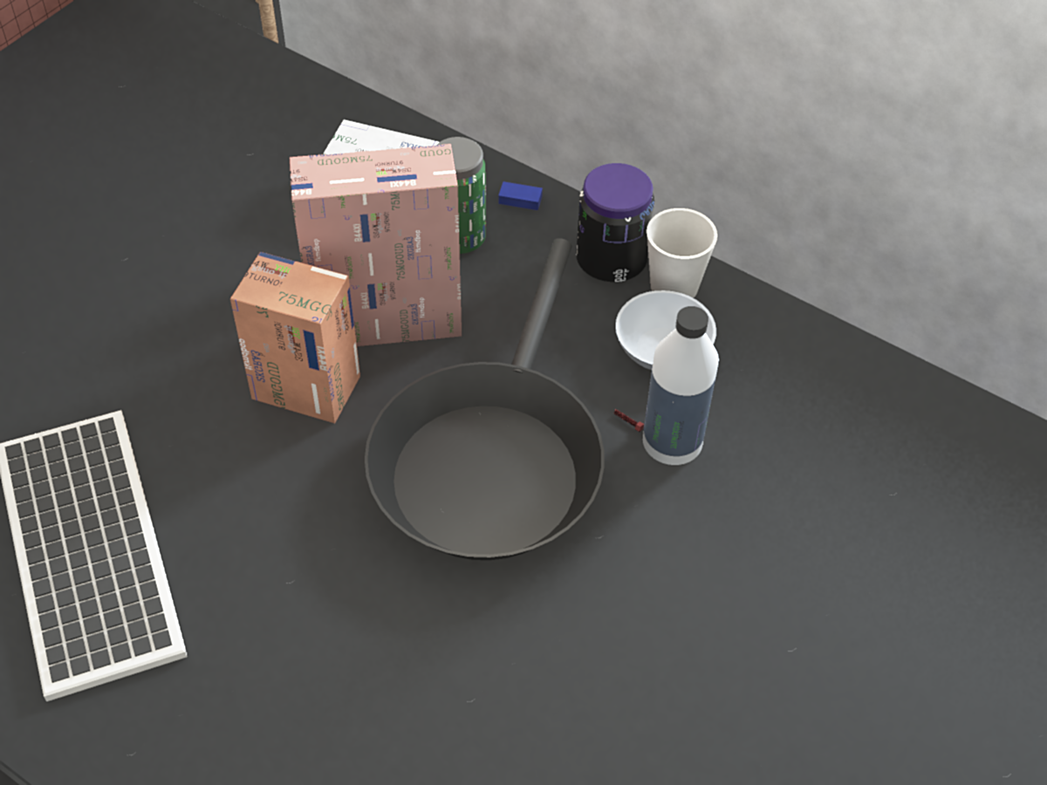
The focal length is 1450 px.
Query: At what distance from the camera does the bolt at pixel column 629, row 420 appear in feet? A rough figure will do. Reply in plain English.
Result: 5 feet from the camera.
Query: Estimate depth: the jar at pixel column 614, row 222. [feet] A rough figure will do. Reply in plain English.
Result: Somewhere near 5 feet.
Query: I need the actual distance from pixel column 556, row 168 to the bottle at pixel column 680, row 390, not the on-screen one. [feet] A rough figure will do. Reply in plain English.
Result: It comes to 3 feet.
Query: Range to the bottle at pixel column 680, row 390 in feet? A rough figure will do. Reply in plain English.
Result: Depth: 5 feet.
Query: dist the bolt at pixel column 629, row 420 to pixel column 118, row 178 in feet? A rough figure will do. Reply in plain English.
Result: I get 2 feet.
